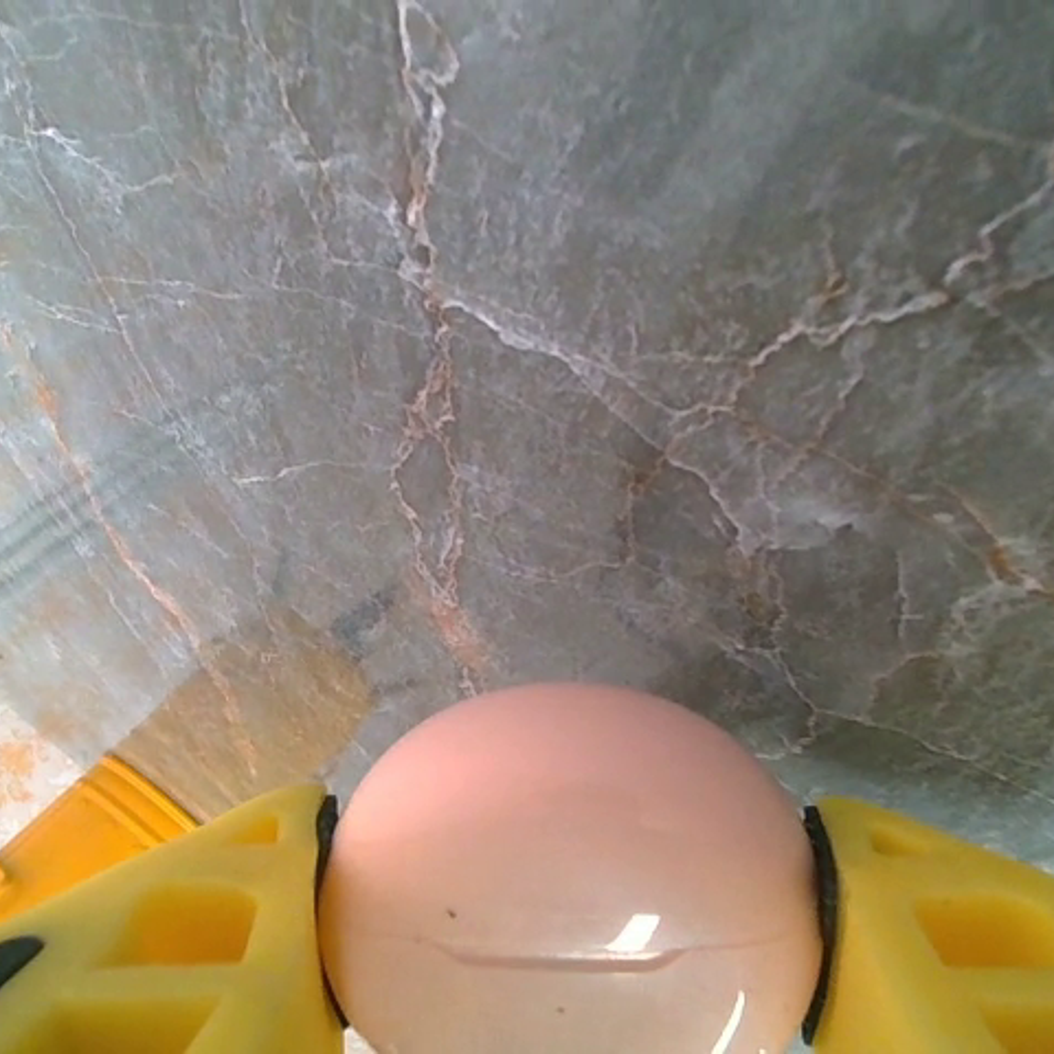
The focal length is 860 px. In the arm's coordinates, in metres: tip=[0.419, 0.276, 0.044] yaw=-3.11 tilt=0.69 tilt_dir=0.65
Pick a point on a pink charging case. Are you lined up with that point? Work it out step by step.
Pink charging case: pixel (572, 868)
Going straight down, the gripper lands at: (697, 689)
Gap right in the image ~ 0.004 m
Gap up in the image ~ 0.017 m (measured in the arm's xy plane; from this camera angle, the point appears below the landing spot)
Image right, in the arm's axes = (cos(yaw), sin(yaw)) = (cos(-3.11), sin(-3.11)) = (-1.000, -0.032)
Image up, in the arm's axes = (-sin(yaw), cos(yaw)) = (0.032, -1.000)
Move = gap right * image right + gap up * image up = 0.004 * (-1.000, -0.032) + 0.017 * (0.032, -1.000) = (-0.003, -0.017) m
New position = tip + move = (0.419, 0.276) + (-0.003, -0.017) = (0.416, 0.259) m
Distance to move = sqrt((-0.003)**2 + (-0.017)**2) = 0.017 m
Lined up (within 0.02 m)? 0.017 < 0.02, so yes
